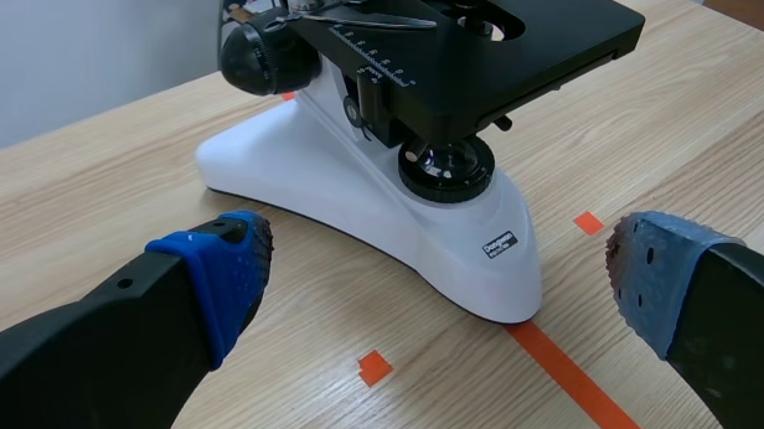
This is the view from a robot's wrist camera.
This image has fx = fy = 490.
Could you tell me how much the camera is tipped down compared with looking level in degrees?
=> 49 degrees
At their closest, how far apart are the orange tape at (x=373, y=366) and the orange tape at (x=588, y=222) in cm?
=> 20cm
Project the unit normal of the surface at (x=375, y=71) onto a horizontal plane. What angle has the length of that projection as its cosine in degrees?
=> 82 degrees
